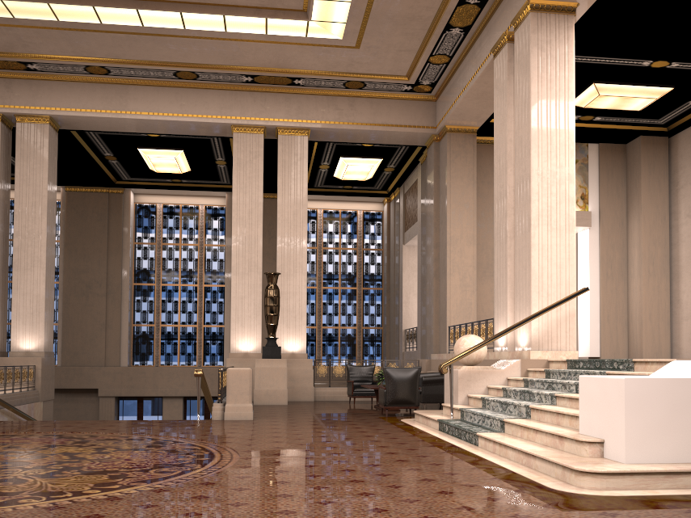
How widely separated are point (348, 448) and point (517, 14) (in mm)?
7564

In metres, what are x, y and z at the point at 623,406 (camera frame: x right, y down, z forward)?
(2.16, 1.14, 5.41)

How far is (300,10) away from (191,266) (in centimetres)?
1176

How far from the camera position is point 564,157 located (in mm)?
10834

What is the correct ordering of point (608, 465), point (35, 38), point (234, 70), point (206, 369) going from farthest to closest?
1. point (206, 369)
2. point (234, 70)
3. point (35, 38)
4. point (608, 465)

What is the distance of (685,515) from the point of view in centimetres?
418

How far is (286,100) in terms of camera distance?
55.8 feet

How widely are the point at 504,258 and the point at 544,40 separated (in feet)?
11.0

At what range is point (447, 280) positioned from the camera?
640 inches

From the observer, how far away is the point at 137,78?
16.6 meters

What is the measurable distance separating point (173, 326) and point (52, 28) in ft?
36.5

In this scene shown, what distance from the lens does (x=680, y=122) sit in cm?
1670

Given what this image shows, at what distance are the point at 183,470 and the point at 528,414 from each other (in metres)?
3.89

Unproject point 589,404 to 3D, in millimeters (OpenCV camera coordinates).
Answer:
(2097, 1246, 5983)

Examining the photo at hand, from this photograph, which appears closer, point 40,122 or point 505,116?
point 505,116

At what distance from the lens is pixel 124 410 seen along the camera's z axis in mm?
22367

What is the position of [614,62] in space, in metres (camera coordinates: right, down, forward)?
(5.02, -3.63, 13.61)

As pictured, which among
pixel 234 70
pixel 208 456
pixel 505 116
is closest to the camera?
pixel 208 456

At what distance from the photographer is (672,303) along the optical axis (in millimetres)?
16857

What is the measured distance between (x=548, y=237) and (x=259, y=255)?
779cm

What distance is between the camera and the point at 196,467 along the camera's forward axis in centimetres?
610

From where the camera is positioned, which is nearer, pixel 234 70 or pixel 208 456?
pixel 208 456
